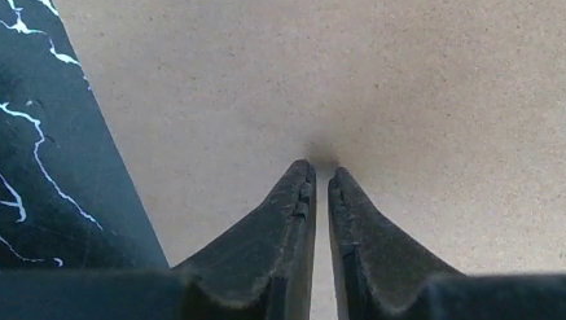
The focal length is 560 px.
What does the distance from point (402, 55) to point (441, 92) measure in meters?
0.015

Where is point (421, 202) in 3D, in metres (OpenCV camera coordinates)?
(0.042, 0.013, 0.166)

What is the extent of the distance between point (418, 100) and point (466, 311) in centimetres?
11.9

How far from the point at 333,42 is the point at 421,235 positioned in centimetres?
6.8

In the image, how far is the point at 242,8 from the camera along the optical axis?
14.1cm

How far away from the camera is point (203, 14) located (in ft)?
0.469

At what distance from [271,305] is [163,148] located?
10.6cm

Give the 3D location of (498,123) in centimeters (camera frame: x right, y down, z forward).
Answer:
(5.8, -1.0, 14.5)

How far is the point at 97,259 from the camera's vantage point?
0.199 m

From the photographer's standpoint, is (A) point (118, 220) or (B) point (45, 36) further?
(A) point (118, 220)

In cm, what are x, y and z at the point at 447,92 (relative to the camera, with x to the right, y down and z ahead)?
(4.3, -1.8, 14.3)

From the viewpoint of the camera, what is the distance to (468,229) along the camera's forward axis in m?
0.168

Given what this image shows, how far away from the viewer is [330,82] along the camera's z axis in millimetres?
149

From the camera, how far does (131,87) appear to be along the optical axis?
0.516ft

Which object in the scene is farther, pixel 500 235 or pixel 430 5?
pixel 500 235

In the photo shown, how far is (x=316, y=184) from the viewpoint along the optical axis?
0.166 m

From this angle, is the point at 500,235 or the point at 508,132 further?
the point at 500,235

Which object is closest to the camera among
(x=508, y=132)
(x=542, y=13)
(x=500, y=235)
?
(x=542, y=13)

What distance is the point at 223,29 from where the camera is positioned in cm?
14.4

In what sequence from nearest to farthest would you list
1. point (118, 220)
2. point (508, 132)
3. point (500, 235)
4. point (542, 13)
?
point (542, 13)
point (508, 132)
point (500, 235)
point (118, 220)

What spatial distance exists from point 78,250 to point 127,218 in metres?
0.024

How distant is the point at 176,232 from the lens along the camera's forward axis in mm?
186

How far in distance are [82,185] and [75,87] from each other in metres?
0.035
